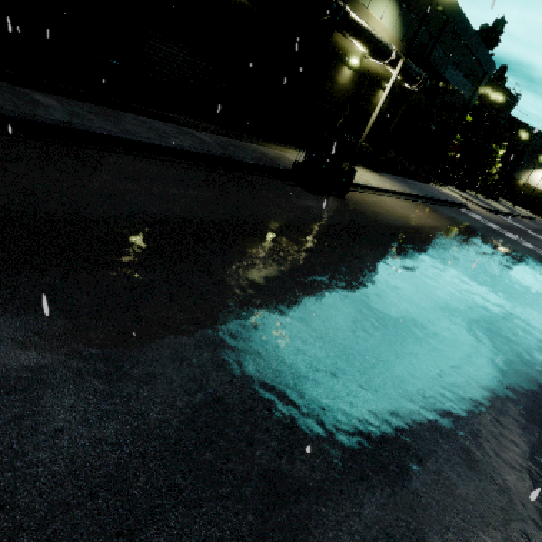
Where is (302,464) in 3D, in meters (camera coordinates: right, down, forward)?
(0.32, 1.77, 4.54)

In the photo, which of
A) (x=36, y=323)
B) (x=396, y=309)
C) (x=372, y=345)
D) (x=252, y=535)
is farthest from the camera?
(x=396, y=309)

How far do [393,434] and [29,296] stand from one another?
14.1 ft

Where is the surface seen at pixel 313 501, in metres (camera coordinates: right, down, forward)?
(0.40, 1.96, 4.22)

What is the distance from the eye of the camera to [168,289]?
20.3 feet

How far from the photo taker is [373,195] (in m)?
21.0

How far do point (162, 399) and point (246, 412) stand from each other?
0.86 metres

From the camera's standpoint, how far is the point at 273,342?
20.2 feet

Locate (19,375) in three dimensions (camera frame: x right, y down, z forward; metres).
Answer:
(-2.06, 0.83, 4.08)

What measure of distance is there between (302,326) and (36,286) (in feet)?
11.5

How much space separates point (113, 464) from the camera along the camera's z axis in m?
3.75

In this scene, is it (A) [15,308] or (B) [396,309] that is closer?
(A) [15,308]

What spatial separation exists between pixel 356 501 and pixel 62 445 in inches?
101

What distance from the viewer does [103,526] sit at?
333 centimetres

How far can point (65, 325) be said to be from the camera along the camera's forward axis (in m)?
4.81

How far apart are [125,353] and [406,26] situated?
24.6 m

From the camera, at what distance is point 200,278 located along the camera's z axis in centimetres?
684

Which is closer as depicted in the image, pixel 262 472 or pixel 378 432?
pixel 262 472

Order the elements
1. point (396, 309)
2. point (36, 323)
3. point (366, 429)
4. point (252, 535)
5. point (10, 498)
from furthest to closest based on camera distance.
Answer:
point (396, 309)
point (366, 429)
point (36, 323)
point (252, 535)
point (10, 498)

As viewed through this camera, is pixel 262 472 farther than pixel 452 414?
No

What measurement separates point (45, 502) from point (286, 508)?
5.97 ft

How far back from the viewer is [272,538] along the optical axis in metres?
3.76

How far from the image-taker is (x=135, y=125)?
1202cm
